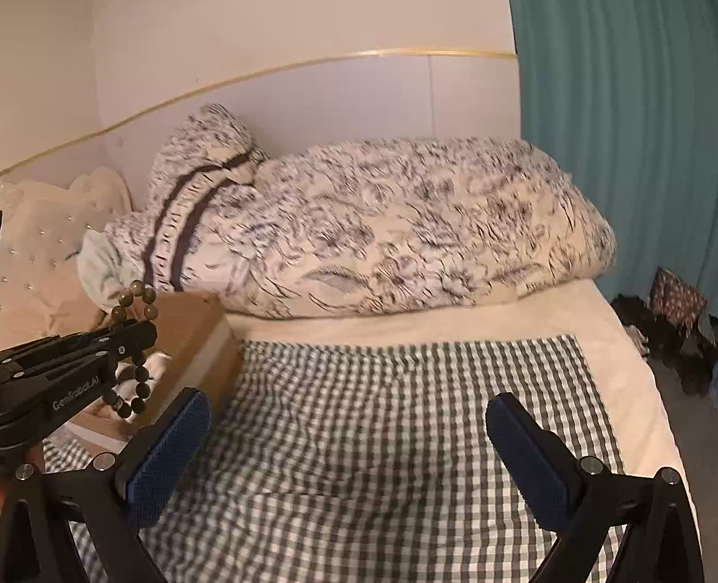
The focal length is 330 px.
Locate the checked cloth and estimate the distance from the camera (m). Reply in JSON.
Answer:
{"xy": [377, 419], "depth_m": 0.443}

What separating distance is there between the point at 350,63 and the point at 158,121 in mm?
975

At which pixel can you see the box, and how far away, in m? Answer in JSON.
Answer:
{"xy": [199, 333], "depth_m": 0.425}

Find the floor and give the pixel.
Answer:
[685,424]

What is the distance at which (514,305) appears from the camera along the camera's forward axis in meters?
0.615

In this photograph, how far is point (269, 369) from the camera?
1.751 feet

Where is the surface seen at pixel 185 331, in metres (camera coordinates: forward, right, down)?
(0.541, -0.313, 0.072)

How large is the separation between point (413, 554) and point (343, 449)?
172 mm

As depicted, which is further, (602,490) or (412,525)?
(412,525)

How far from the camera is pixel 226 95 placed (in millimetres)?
1161

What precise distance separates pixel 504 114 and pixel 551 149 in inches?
9.84

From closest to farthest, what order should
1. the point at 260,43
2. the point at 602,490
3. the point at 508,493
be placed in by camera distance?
the point at 602,490
the point at 508,493
the point at 260,43

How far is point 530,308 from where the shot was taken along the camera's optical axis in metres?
0.597

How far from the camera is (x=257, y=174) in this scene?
948mm

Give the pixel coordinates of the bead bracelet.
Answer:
(137, 300)

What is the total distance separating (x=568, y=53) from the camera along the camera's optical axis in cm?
83.8

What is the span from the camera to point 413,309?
636mm

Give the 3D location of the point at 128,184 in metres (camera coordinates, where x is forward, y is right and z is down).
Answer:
(1.481, -1.290, -0.610)

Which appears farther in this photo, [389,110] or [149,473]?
[389,110]

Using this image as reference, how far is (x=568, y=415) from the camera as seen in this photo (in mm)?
372

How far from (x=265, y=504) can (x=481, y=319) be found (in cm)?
48.0
